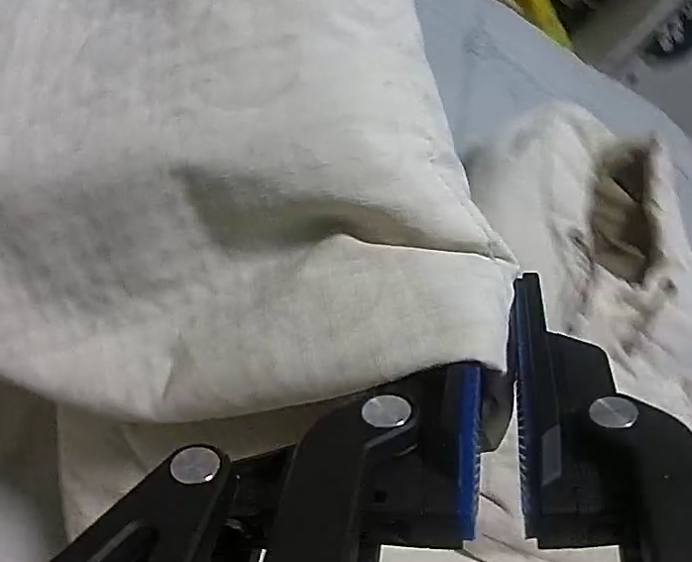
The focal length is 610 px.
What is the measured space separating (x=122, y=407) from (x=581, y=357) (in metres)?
0.093

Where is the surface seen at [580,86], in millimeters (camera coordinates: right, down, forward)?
(361, -299, 860)

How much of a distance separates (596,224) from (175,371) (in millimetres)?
488

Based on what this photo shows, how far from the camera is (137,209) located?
0.118 m

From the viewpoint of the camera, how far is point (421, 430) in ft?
0.265

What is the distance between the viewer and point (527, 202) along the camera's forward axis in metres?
0.460

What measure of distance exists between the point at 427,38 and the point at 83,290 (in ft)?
2.247

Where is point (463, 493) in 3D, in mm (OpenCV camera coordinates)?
(13, 27, 72)

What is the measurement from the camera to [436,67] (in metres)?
0.688

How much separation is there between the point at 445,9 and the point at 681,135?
0.531 meters

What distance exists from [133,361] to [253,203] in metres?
0.043

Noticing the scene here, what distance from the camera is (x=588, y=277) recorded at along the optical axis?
0.454 m

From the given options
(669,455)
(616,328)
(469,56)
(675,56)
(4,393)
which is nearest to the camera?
(669,455)

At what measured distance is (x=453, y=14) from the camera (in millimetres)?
791

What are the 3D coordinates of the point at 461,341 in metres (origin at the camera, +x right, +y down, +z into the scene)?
(0.018, 0.010, 0.094)

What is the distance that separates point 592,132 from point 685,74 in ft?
5.985

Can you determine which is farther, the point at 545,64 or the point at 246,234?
the point at 545,64

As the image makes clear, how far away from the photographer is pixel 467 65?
0.733 m

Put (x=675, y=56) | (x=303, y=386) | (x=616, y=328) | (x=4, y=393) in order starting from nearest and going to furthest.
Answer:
(x=303, y=386), (x=4, y=393), (x=616, y=328), (x=675, y=56)

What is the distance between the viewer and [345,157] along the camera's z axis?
11.0 centimetres

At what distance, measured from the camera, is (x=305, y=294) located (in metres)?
0.112

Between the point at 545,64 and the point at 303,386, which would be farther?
the point at 545,64
